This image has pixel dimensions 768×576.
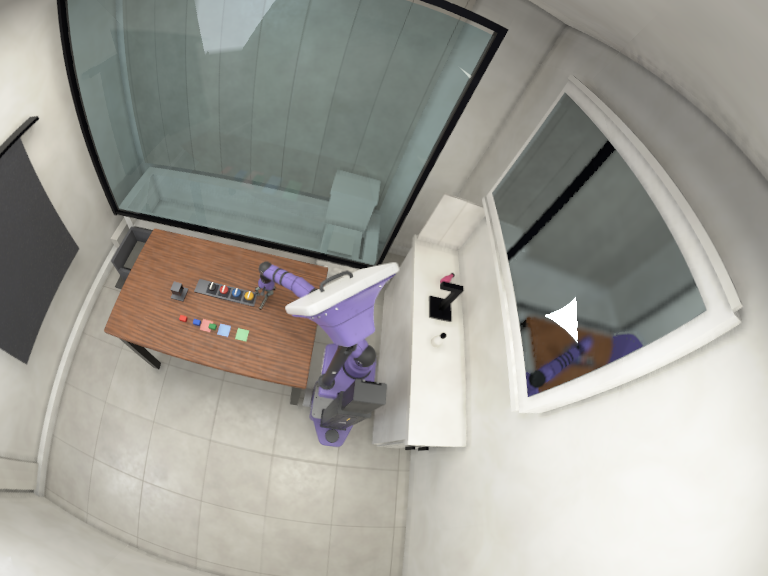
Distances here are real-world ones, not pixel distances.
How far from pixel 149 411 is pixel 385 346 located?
6.692 ft

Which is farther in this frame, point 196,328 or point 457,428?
point 457,428

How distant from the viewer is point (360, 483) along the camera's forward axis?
2.070 m

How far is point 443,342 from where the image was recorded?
1.926m

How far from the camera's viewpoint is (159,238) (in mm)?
1683

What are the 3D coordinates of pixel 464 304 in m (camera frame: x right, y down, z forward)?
(0.558, 0.114, 2.095)

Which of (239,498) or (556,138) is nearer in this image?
(556,138)

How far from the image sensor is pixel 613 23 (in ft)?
1.639

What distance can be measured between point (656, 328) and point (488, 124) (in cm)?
192.7

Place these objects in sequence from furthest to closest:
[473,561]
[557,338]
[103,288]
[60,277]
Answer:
[103,288] → [60,277] → [473,561] → [557,338]

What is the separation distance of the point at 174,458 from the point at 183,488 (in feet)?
0.789

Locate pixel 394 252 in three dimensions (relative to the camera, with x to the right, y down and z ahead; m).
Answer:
(0.113, -0.383, 3.320)

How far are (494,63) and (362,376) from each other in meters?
2.137

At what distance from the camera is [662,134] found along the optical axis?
0.710 m

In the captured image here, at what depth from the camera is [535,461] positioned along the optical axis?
3.508 ft

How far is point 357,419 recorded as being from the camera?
154.9 centimetres

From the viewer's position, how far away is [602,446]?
0.785 meters

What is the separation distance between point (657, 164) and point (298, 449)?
2.630m

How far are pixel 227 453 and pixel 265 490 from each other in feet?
1.297

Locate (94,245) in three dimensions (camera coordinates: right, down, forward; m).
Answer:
(-2.653, -0.389, 1.934)

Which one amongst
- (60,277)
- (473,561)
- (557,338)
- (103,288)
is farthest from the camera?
(103,288)

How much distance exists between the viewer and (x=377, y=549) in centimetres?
180.3

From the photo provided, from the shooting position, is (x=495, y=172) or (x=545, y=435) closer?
(x=545, y=435)
